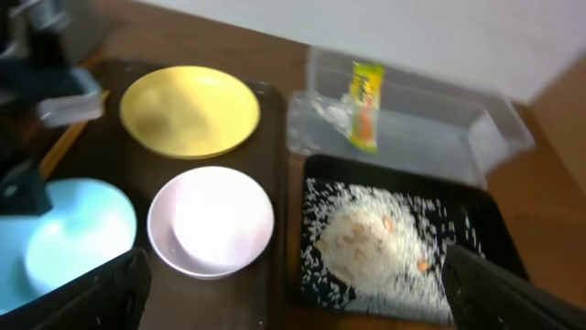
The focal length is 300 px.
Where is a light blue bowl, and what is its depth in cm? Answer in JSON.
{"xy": [59, 243], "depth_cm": 28.7}
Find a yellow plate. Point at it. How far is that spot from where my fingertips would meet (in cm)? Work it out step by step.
Where the fingertips would meet: pixel (289, 272), depth ≈ 9.5 cm
Yellow plate: pixel (189, 111), depth ≈ 43.6 cm
Forward = object depth - fingertip depth = 43.6 - 9.5 = 34.1 cm
Right of the fingertips ≈ -14.7 cm
Down from the fingertips ≈ -11.1 cm
Distance = √(forward² + right² + down²) = √(34.1² + (-14.7)² + (-11.1)²) = 38.8 cm
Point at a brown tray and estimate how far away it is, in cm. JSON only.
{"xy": [231, 302], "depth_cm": 29.0}
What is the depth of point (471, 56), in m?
0.621
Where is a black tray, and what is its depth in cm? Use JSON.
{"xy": [464, 200], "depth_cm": 42.2}
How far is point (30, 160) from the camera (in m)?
0.215
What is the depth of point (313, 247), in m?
0.345
